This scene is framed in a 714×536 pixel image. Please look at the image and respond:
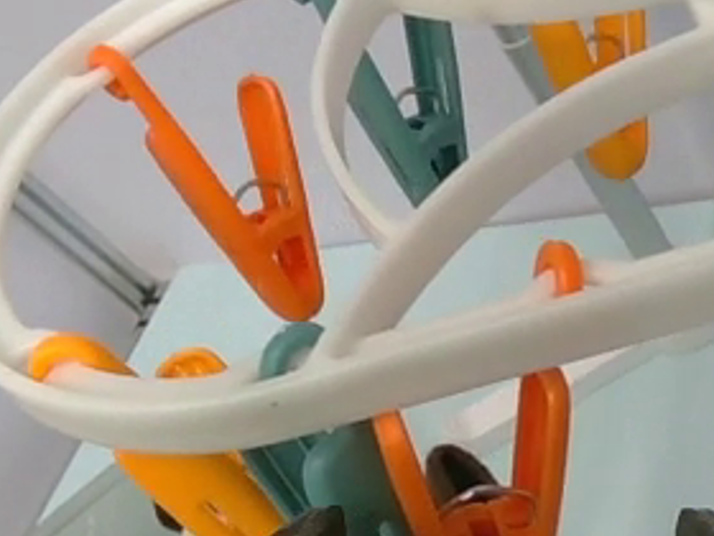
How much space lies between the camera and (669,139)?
2.245 ft

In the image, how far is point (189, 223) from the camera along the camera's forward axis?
1.02m

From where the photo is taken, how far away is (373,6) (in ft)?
0.70

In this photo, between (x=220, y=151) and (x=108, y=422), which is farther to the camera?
(x=220, y=151)

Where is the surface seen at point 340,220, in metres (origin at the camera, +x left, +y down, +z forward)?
(0.013, -0.037, 0.918)

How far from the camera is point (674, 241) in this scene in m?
0.70

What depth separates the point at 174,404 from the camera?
15.9 cm

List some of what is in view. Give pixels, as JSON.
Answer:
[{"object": "orange clip", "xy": [498, 491]}]

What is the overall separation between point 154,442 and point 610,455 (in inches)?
19.56

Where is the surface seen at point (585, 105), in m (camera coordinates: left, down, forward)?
(-0.038, -0.027, 0.168)

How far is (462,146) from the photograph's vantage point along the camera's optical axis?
0.867ft

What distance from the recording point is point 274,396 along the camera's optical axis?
6.03 inches

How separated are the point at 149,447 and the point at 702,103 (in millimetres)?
567

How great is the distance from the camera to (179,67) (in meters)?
0.83

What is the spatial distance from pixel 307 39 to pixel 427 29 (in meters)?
0.51

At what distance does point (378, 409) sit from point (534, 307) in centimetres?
2.9

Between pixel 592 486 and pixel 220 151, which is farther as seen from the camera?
pixel 220 151
